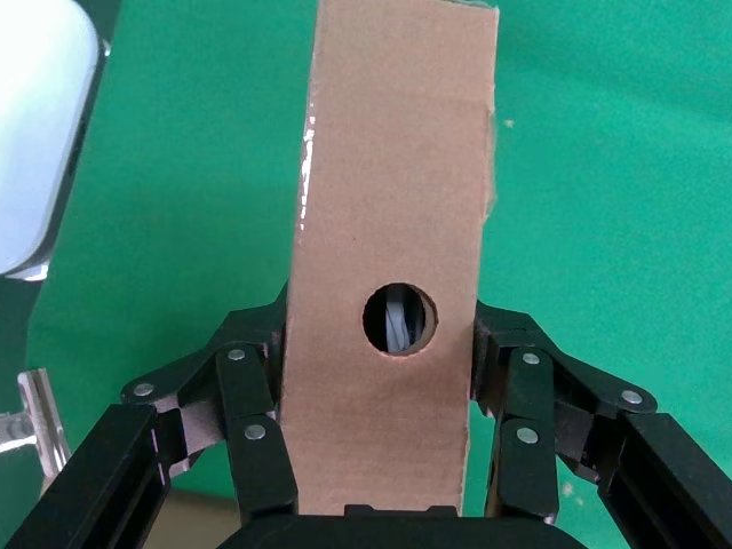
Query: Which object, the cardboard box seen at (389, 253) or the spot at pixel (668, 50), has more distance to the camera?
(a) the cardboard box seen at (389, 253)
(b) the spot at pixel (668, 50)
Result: b
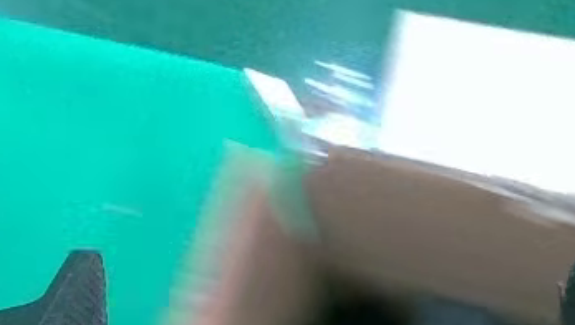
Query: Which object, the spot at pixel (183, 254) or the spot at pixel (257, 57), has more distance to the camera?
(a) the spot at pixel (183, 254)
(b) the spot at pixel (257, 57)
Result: b
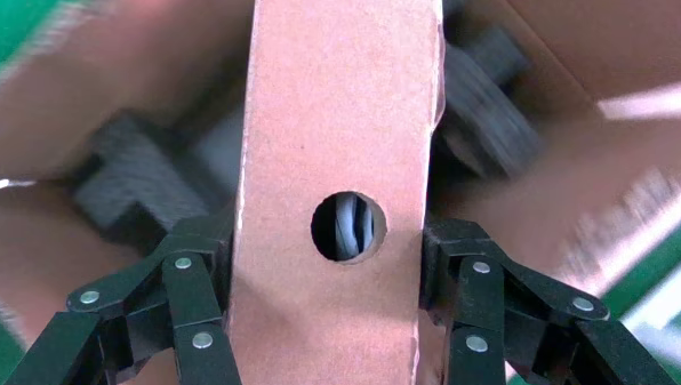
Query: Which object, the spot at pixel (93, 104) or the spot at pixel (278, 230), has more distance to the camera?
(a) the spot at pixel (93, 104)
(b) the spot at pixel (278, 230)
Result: a
